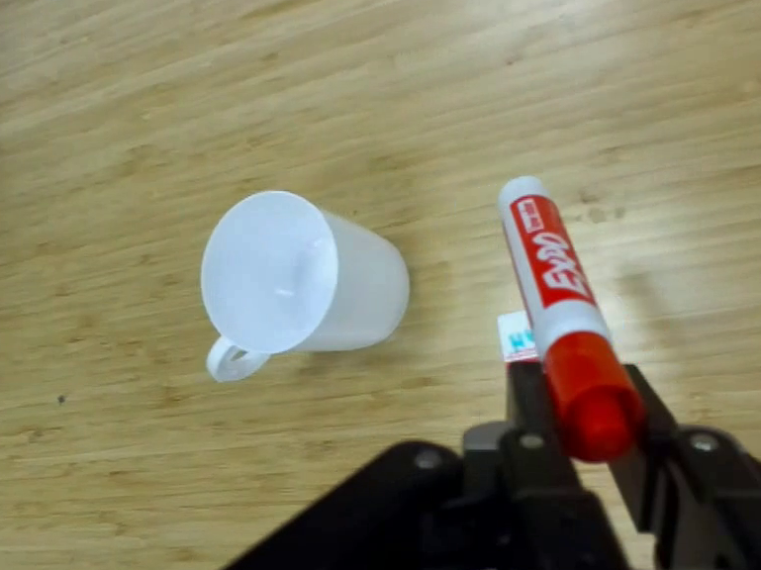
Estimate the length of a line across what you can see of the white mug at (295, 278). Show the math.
Real size ≈ 7.5 cm
Edge pixels: (273, 191), (315, 351)
Size in the image = sqrt((315 - 273)^2 + (351 - 191)^2) = 165 px
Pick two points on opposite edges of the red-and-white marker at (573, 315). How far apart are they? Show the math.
Real size ≈ 1.6 cm
Edge pixels: (531, 327), (598, 309)
Size in the image = sqrt((598 - 531)^2 + (327 - 309)^2) = 69 px
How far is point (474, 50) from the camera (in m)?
0.381
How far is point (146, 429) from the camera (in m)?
0.450
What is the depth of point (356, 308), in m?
0.331
